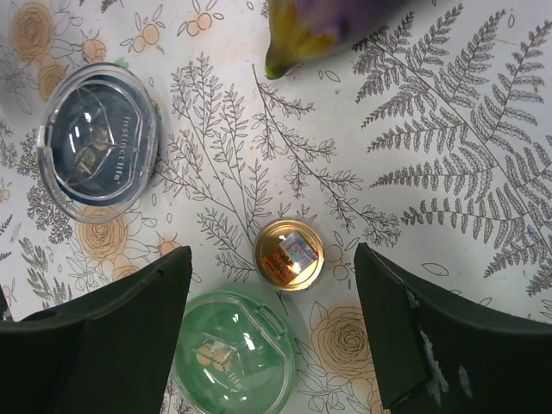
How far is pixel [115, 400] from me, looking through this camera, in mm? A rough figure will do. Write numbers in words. Eighty-one millimetres.
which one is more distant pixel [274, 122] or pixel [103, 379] Pixel [274, 122].
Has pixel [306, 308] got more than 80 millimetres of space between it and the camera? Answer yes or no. Yes.
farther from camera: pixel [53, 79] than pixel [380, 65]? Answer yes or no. Yes.
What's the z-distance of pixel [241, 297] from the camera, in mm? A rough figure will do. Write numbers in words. One hundred seventy-seven millimetres.
